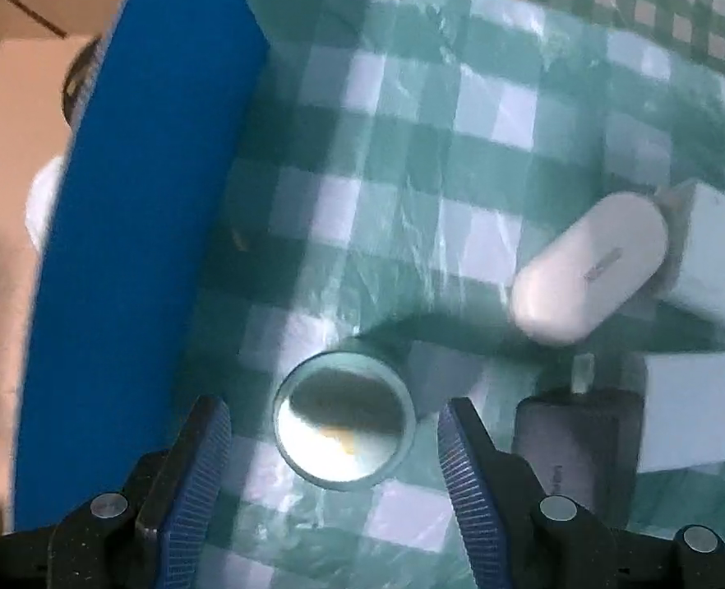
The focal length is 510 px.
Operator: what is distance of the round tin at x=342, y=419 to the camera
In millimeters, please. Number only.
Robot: 145
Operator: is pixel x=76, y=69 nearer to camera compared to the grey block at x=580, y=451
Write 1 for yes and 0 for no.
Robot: 0
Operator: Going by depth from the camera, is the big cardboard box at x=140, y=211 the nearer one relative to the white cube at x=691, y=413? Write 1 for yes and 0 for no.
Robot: 1
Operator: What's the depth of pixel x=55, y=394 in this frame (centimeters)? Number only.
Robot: 12.0
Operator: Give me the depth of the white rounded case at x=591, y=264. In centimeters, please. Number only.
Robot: 17.8
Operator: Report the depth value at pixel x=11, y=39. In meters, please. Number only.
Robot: 0.226
